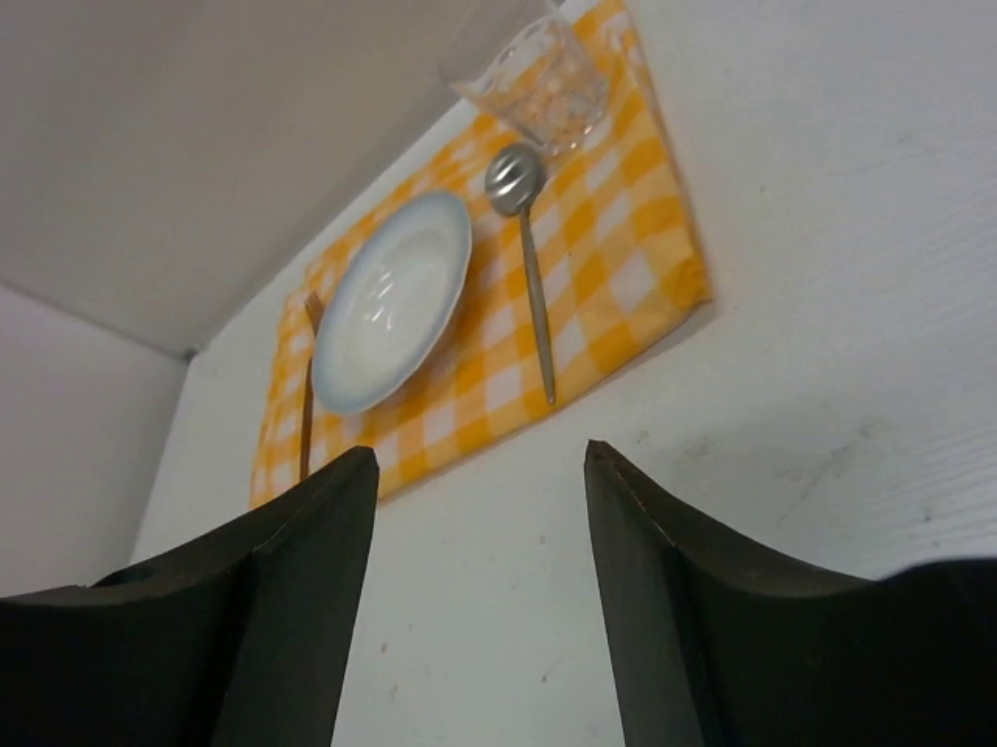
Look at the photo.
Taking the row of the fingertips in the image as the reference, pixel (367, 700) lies below it.
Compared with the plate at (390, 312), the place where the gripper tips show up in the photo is lower.
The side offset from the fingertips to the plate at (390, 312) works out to 3.2in to the left.
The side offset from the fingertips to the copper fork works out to 6.3in to the left.
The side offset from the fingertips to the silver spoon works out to 0.6in to the right.
